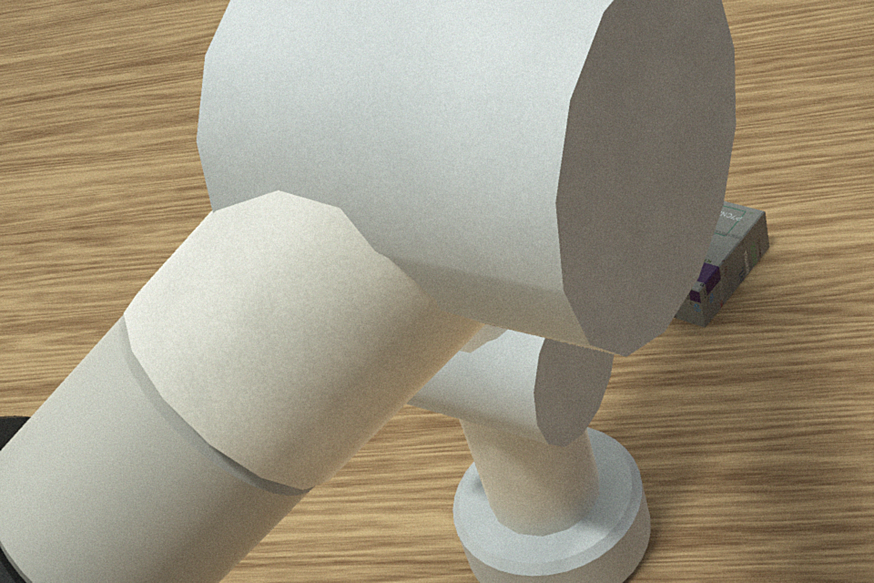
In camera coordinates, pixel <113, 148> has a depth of 104 centimetres.
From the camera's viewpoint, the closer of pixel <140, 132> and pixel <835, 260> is pixel <835, 260>.
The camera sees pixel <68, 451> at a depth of 25 centimetres.
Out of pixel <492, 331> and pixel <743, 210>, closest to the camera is pixel <492, 331>.
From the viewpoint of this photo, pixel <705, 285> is 72 centimetres away.
